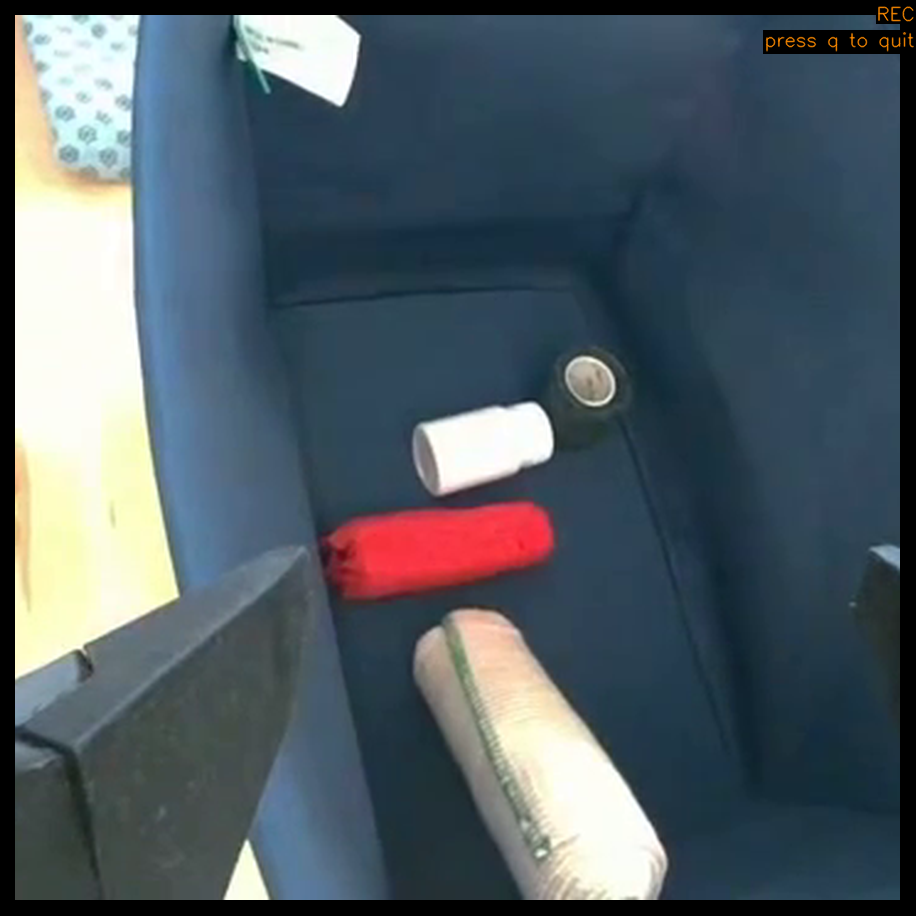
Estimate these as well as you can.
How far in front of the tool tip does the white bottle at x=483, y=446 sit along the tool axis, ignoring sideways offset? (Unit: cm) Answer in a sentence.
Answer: It's 32.0 cm.
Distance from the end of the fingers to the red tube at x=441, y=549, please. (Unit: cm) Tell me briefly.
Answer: 31.3 cm.
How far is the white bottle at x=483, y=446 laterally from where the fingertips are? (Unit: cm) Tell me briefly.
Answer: Approximately 3.6 cm to the left.
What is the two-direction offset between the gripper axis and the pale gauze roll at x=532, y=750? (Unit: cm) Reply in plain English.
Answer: Needs 0.9 cm to the left and 17.1 cm down to point at the pale gauze roll at x=532, y=750.
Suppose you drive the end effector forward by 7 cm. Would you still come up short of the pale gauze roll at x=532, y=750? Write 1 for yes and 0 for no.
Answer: 1
